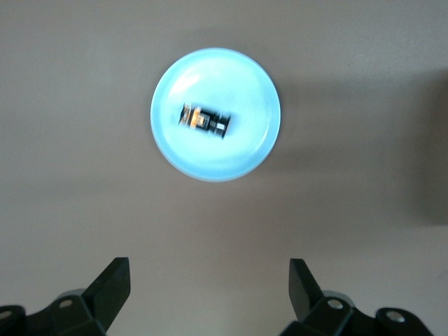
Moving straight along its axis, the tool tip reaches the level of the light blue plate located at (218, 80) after 23.6 cm.
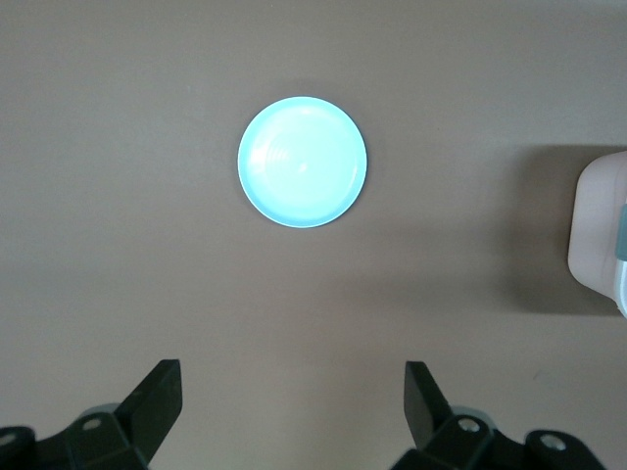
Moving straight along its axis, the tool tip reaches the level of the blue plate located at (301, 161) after 40.8 cm.
